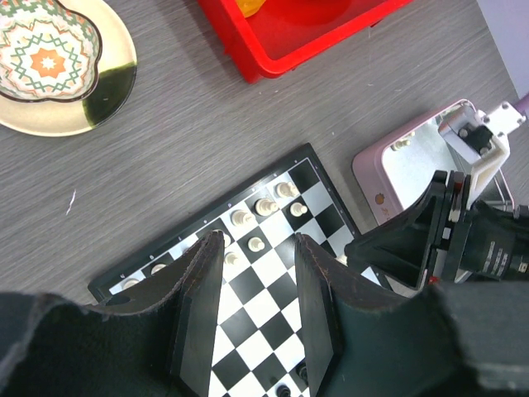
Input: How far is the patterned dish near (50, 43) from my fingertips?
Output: 11.7 inches
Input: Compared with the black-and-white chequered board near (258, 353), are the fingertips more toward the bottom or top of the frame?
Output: top
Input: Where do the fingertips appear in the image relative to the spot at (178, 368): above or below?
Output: above
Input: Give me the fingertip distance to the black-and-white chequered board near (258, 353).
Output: 10.0 inches
